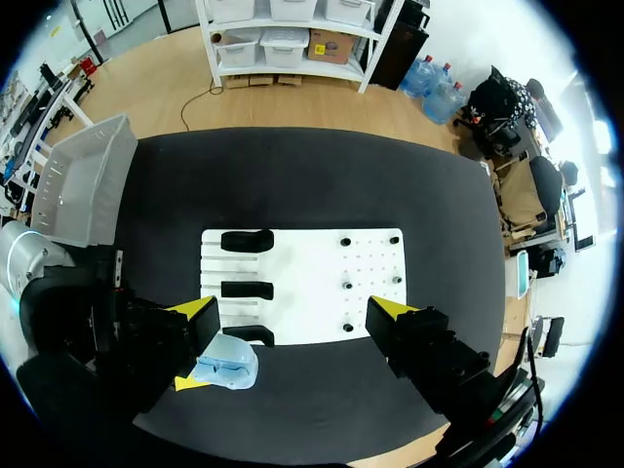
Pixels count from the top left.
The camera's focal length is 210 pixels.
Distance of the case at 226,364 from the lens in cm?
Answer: About 9.7cm from the camera.
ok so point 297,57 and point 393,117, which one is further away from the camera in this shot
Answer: Point 393,117, it's more distant.
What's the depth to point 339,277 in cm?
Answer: 27.1cm.
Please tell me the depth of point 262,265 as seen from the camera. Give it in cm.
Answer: It's about 26.4cm away.
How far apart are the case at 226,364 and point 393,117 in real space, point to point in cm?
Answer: I'd say 173.9cm.
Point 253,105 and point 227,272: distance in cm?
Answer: Close to 136.3cm.
